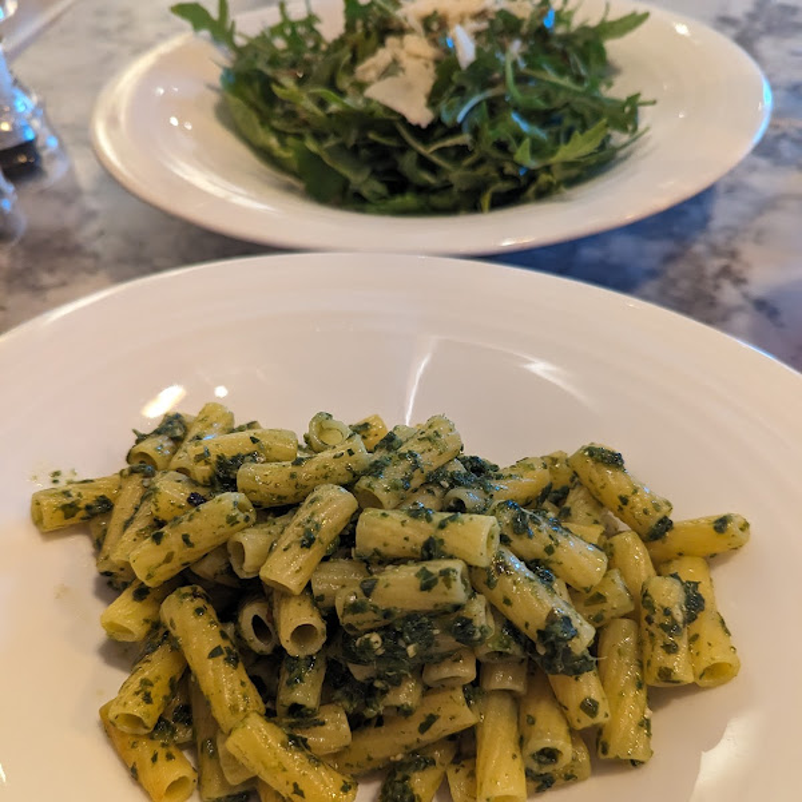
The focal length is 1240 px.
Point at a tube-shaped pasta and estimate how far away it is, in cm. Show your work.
Location: (210, 655)
Opposite edges: (177, 590), (242, 717)
Size in the image = sqrt((242 - 177)^2 + (717 - 590)^2) = 143 px
True size: about 3.8 cm
Depth = focal length * true size / size in the image = 1240 * 3.8 / 143 = 33.0 cm
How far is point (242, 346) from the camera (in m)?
0.426
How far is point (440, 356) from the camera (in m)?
0.425
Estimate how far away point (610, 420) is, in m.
0.399
